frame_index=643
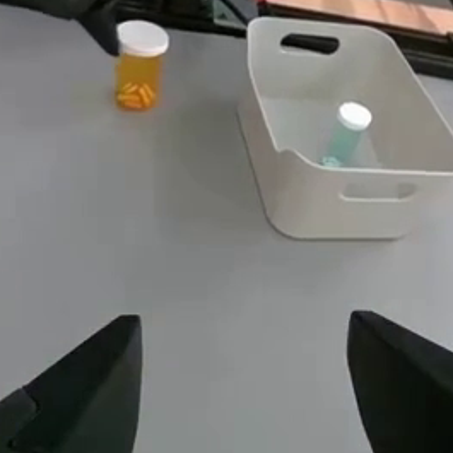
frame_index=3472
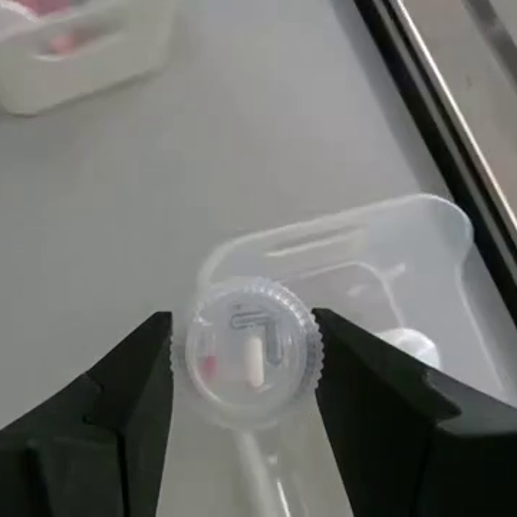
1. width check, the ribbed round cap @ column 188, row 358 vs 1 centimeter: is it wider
Yes
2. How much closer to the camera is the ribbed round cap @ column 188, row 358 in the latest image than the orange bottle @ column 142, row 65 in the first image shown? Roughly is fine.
37 centimeters
